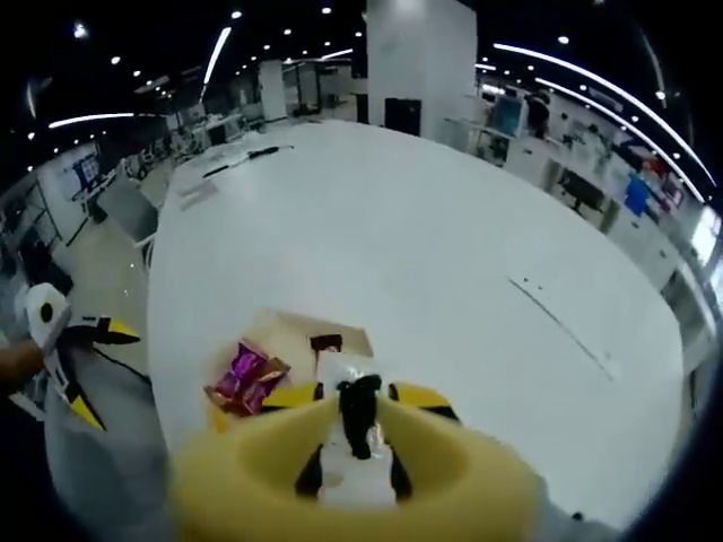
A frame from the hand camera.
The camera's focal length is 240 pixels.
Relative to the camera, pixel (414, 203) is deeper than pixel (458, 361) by 10.2 inches.
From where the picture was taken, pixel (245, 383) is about 8.7 inches away.
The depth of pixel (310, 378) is 9.6 inches.
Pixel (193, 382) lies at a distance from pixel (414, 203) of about 21.4 inches.
